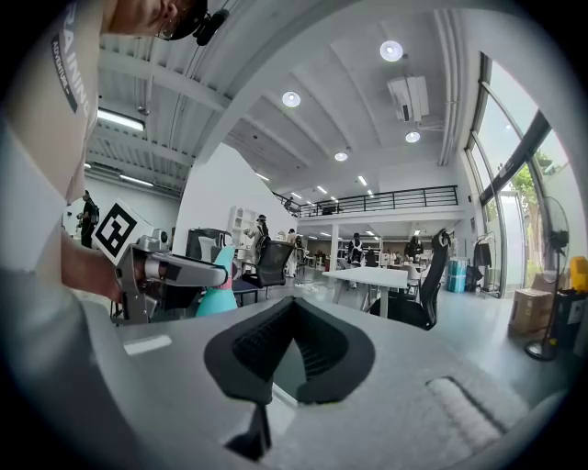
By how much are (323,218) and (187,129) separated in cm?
602.9

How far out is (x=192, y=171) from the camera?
217.0 centimetres

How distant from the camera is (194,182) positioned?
224.4 centimetres

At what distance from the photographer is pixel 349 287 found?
3.47 meters

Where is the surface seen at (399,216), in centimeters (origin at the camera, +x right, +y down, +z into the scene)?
(388.9, -58.7, 448.4)

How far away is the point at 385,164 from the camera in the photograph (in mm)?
5173

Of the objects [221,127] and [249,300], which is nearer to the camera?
[221,127]

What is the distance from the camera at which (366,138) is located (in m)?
4.95

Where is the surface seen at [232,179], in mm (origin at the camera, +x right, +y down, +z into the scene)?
(-1676, -1415, 3441)

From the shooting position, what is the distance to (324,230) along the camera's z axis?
24.014 ft

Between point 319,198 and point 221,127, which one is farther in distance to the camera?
point 319,198

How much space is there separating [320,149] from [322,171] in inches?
49.33

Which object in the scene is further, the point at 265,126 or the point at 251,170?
the point at 265,126

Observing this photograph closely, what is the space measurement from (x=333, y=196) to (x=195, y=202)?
8.49 metres

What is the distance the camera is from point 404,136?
400.5cm

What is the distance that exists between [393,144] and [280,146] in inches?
203.59

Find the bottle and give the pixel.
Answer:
[219,298]

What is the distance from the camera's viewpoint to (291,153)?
21.609 ft
